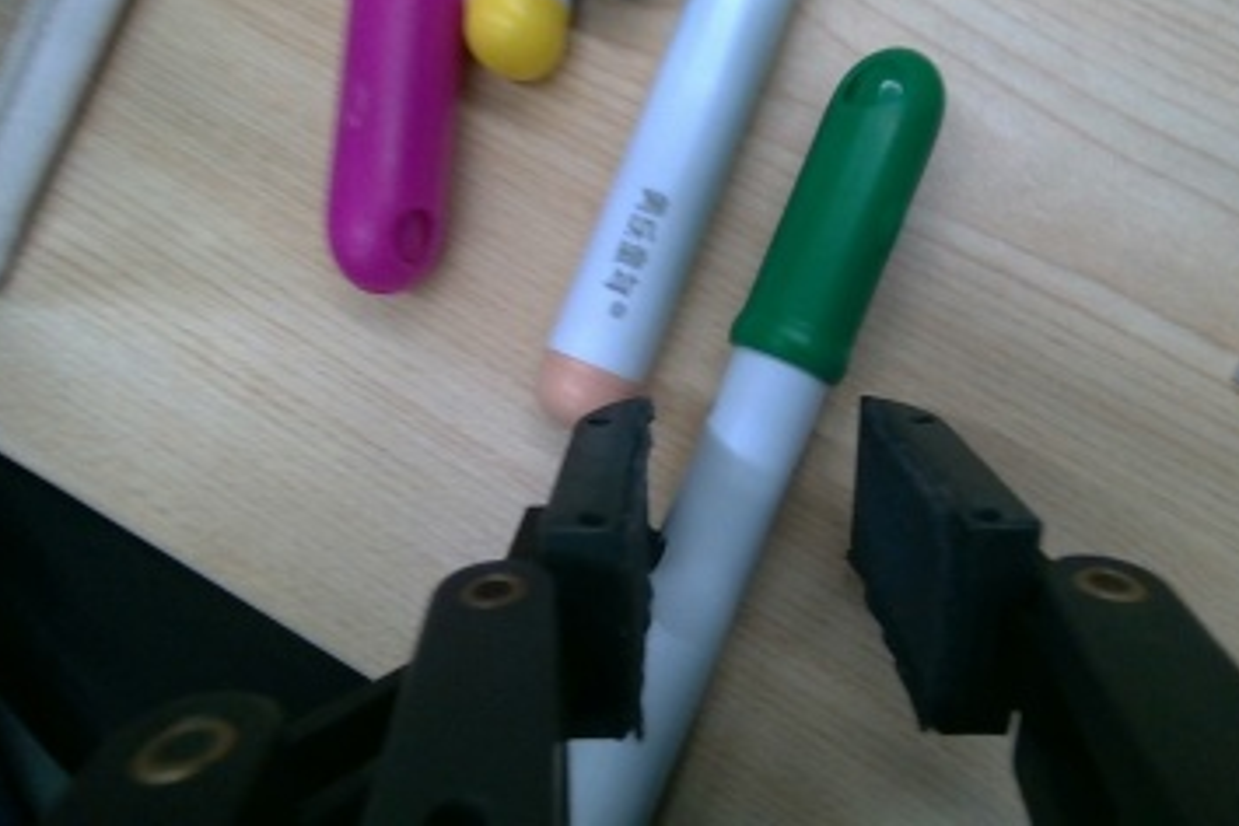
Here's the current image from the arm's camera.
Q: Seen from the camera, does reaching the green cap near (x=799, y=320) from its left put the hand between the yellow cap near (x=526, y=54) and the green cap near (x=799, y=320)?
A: Yes
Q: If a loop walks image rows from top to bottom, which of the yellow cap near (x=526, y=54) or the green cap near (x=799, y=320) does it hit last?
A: The green cap
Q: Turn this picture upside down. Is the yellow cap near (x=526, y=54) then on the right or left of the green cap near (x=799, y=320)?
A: Right
